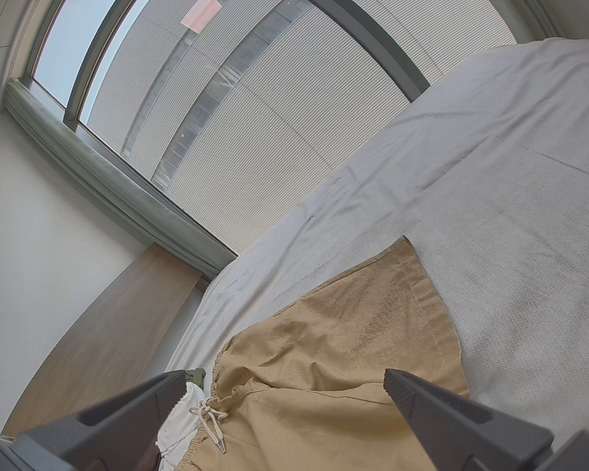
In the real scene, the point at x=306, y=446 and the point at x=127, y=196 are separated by 1431 millimetres, point to point.
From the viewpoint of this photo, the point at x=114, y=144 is 1166 millimetres away.
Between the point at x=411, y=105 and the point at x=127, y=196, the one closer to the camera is the point at x=411, y=105.
